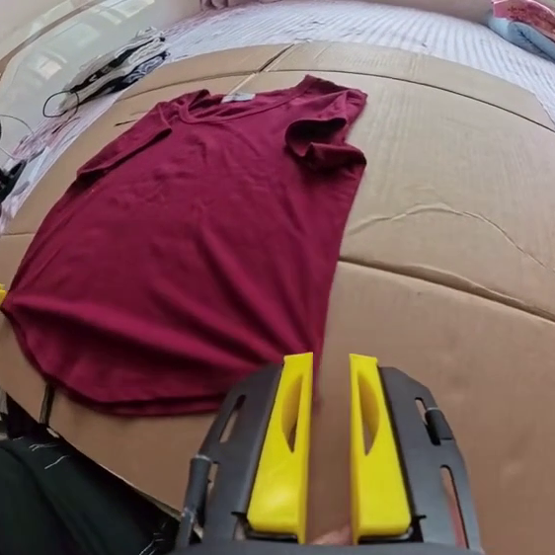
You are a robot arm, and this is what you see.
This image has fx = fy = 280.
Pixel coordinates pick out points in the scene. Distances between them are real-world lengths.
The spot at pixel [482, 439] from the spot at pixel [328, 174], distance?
13 inches

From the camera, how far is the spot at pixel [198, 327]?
10 inches

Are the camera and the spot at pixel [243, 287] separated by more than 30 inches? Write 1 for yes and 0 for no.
0

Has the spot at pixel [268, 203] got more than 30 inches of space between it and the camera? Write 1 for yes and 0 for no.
0

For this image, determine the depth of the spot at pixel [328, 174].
13 inches

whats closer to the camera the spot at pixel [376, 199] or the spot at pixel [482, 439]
the spot at pixel [482, 439]

